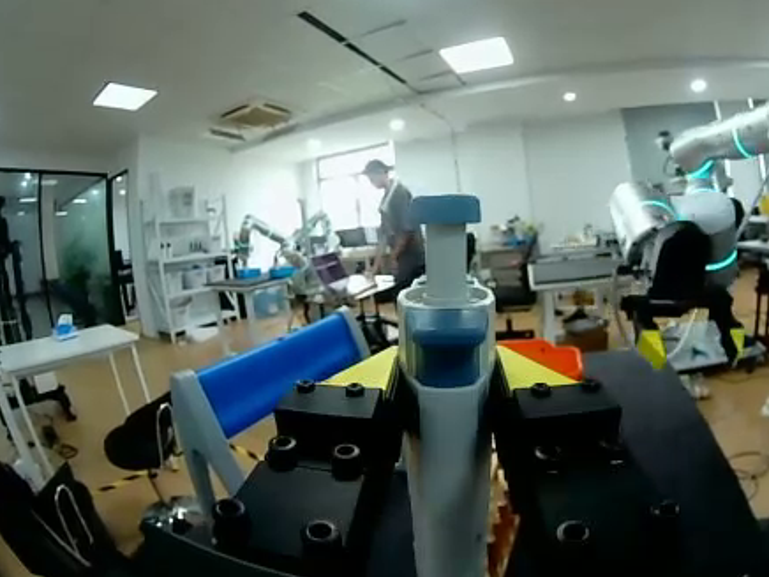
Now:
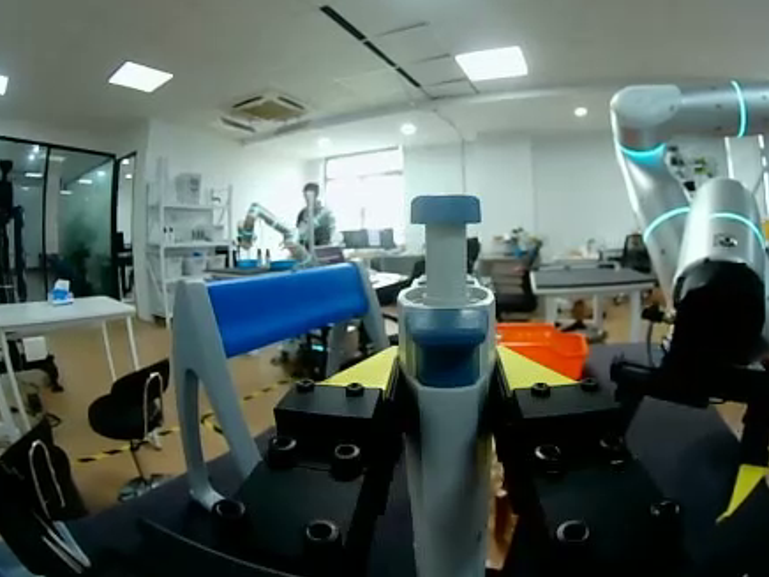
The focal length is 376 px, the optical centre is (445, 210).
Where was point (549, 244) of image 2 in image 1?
[546, 232]
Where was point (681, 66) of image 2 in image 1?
[669, 46]
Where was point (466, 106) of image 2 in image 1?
[454, 99]
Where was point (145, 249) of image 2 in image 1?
[144, 266]
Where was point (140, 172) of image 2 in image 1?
[133, 189]
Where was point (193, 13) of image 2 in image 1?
[170, 30]
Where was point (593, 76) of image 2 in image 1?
[580, 62]
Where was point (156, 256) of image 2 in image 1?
[155, 273]
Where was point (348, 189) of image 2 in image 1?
[342, 188]
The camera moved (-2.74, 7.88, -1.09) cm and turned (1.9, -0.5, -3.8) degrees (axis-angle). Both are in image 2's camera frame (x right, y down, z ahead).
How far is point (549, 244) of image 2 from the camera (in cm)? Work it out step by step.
Same point in image 1: (546, 232)
Lens distortion: small
With the camera's turn undone = (546, 232) rotated by (-1.9, 0.5, 3.8) degrees = (548, 251)
Shift in y = 251 - 244 = 7 px, too small to triangulate
Depth by eye ≈ 522.7 cm
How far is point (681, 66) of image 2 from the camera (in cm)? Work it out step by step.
Same point in image 1: (669, 46)
Lens distortion: too large to triangulate
Depth by eye ≈ 314.2 cm
